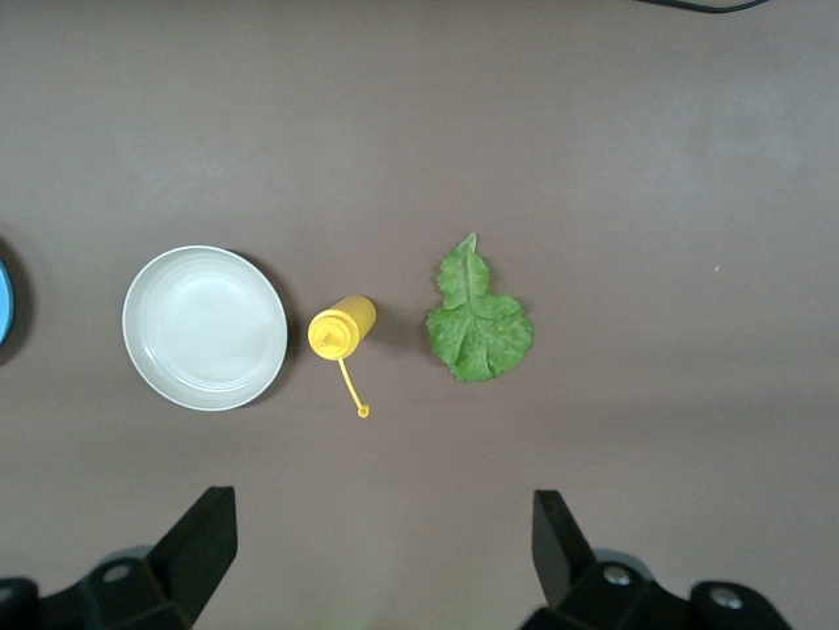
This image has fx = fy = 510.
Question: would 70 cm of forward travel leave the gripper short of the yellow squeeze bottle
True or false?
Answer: False

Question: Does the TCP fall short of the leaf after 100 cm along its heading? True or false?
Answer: False

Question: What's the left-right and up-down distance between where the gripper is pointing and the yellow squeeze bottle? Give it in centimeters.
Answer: 6.1 cm to the left, 1.6 cm up

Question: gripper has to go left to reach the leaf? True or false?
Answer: False

